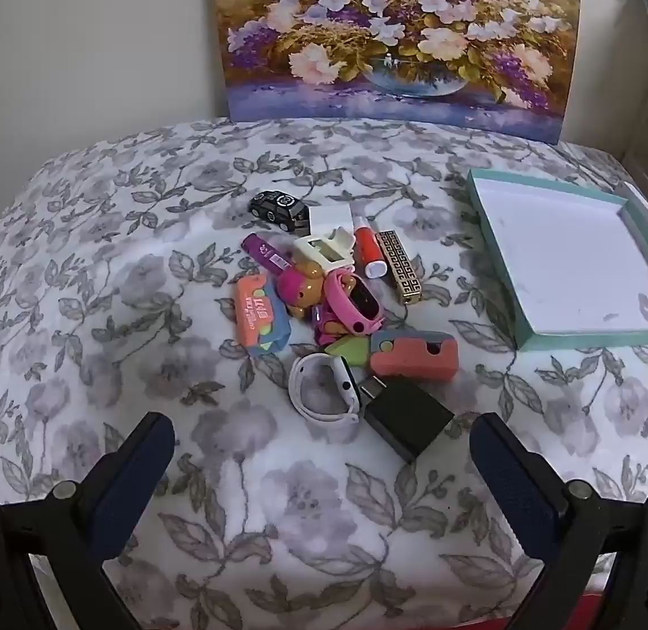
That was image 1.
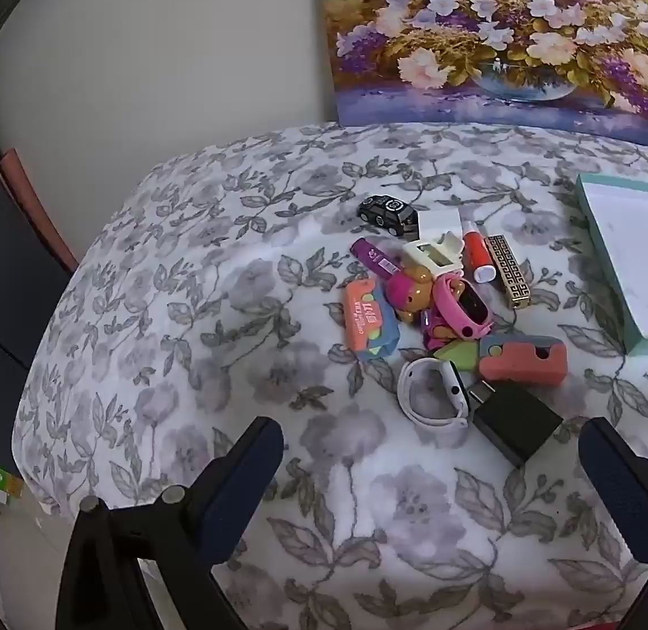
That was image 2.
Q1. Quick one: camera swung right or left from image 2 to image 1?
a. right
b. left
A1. a

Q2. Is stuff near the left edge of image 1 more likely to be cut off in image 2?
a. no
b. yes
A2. a

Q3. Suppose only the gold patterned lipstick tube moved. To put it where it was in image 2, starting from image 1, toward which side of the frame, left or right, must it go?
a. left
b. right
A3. b

